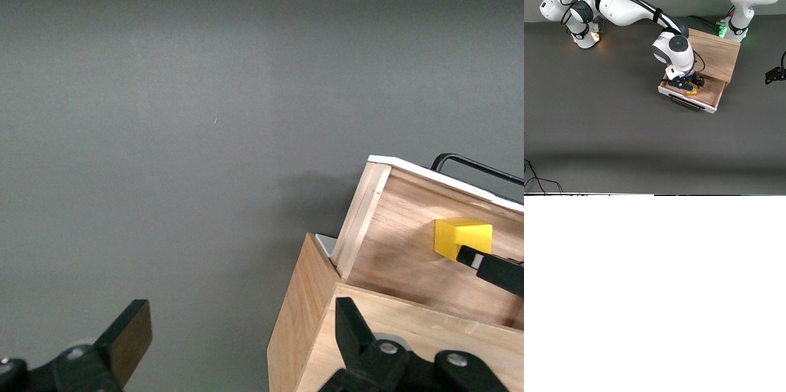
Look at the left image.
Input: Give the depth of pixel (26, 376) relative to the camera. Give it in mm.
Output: 100 millimeters
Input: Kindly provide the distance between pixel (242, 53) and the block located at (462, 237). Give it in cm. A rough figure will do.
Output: 42 centimeters
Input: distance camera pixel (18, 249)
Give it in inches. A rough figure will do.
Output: 22 inches
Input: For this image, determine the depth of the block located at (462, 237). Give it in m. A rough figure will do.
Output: 0.41 meters
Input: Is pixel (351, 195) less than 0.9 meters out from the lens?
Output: Yes
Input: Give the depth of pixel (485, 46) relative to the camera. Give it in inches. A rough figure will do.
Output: 21 inches
